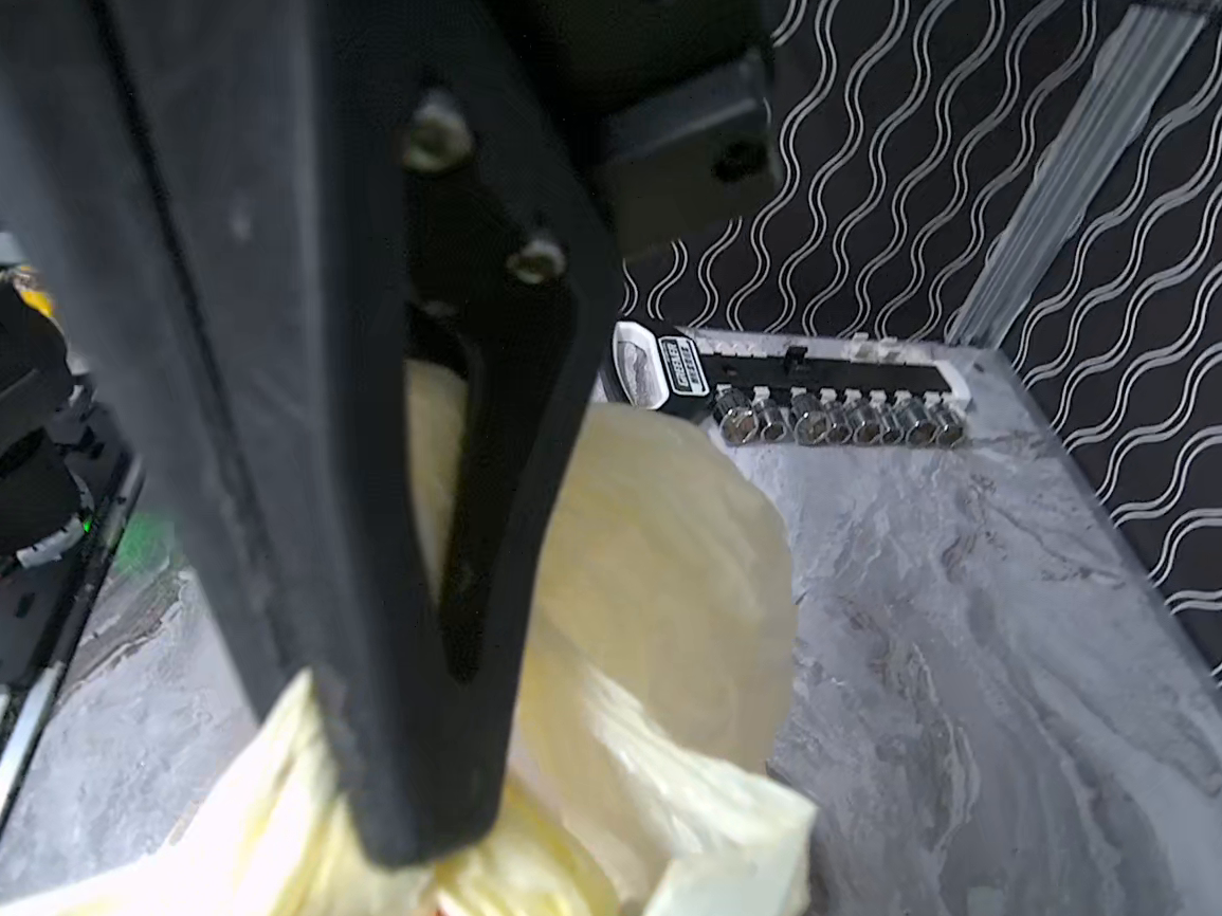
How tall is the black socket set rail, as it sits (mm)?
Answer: 21
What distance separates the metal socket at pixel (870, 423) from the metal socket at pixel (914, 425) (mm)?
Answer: 38
